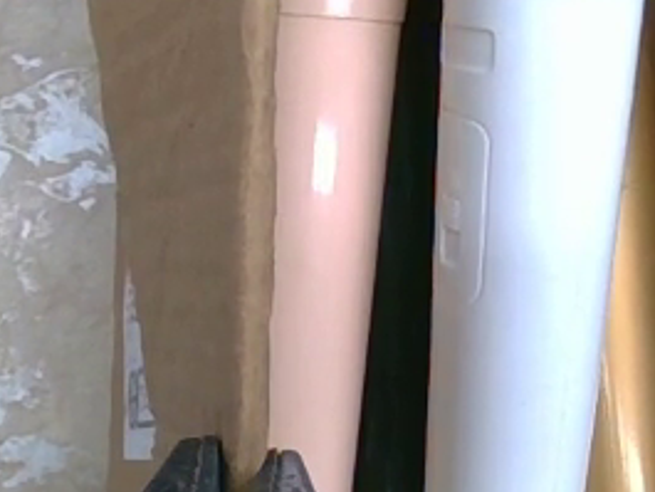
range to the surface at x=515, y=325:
198 millimeters
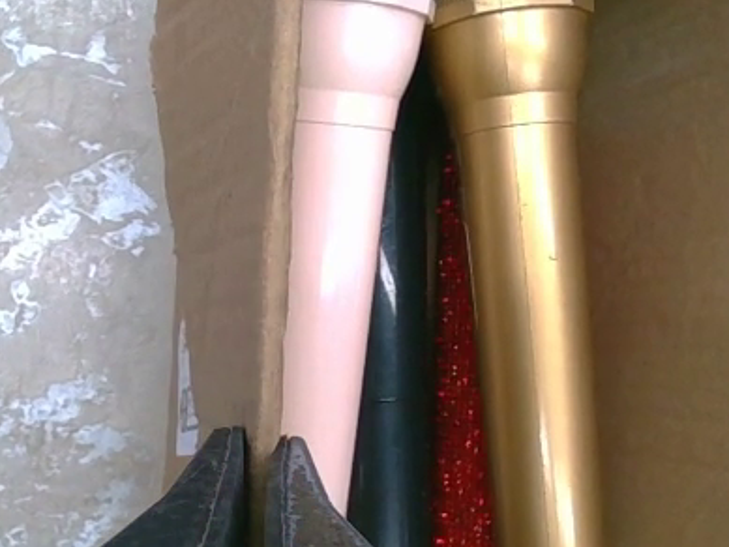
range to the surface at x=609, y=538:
252 millimeters
